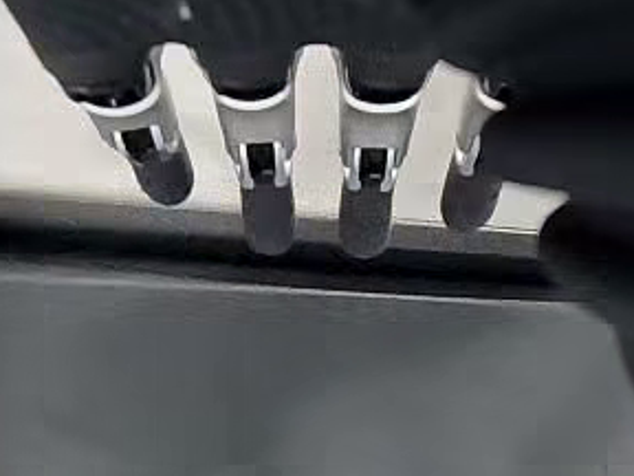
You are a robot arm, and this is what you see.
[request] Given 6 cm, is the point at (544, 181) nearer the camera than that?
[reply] No
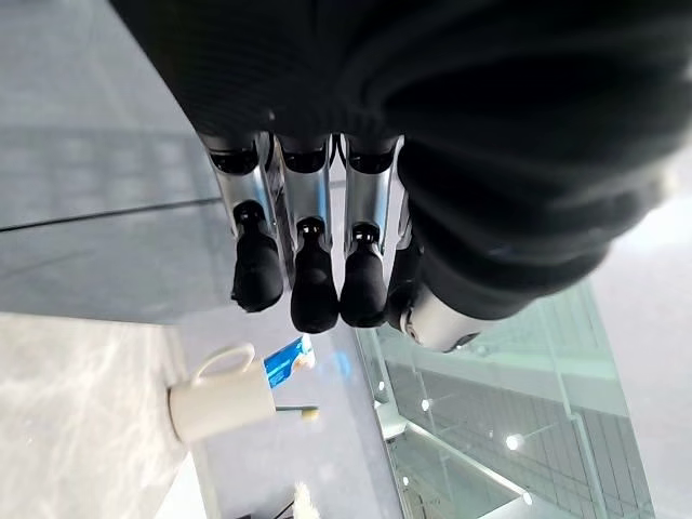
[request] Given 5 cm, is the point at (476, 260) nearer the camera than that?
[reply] No
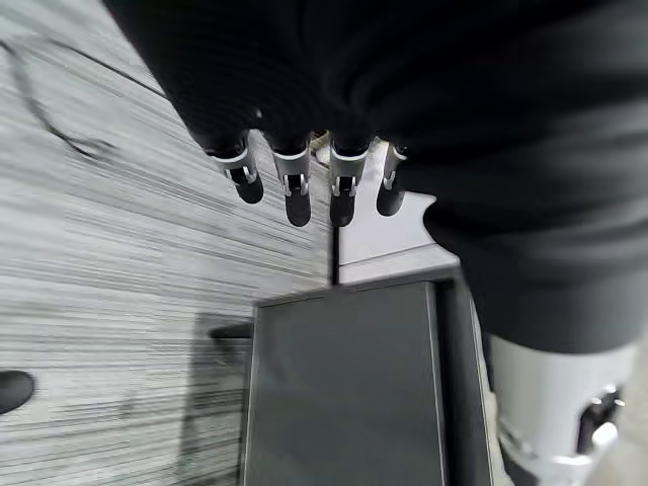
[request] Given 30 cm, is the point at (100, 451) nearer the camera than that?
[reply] No
